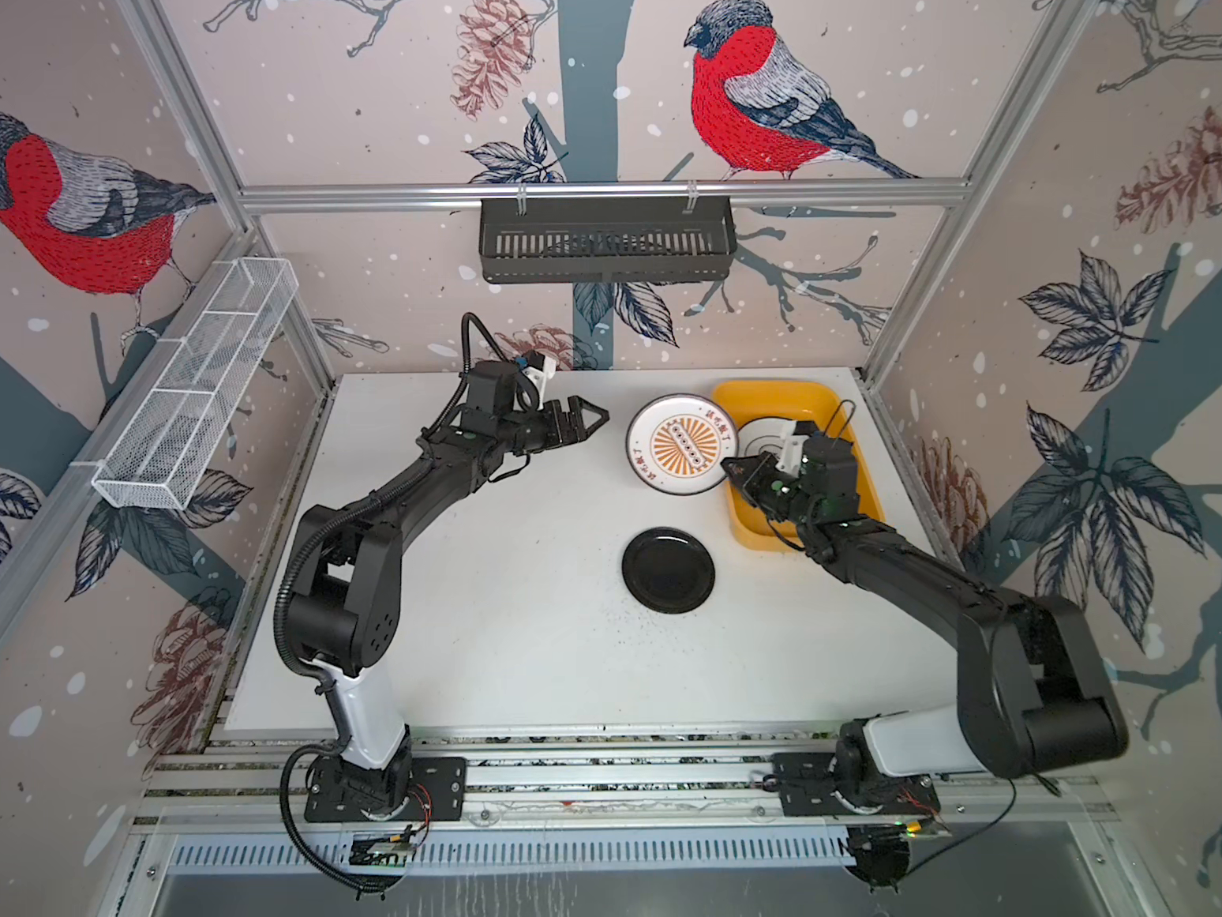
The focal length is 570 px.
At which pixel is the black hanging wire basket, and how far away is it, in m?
(532, 241), 1.078 m
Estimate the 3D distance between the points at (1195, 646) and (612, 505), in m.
0.71
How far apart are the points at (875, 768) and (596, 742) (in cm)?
35.1
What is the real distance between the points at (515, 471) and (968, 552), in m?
0.79
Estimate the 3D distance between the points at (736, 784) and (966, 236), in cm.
94.7
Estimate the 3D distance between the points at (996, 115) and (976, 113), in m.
0.03
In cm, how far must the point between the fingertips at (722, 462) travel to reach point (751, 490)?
10.5
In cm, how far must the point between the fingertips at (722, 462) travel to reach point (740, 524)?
10.7
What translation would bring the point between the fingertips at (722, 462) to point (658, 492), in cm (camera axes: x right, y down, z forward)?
-10.2, 4.6, -0.8
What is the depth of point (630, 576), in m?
0.92
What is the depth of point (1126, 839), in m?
0.71
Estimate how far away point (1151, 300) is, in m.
0.64
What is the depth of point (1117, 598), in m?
0.70
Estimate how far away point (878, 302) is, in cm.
113.4
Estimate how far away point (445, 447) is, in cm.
68.4
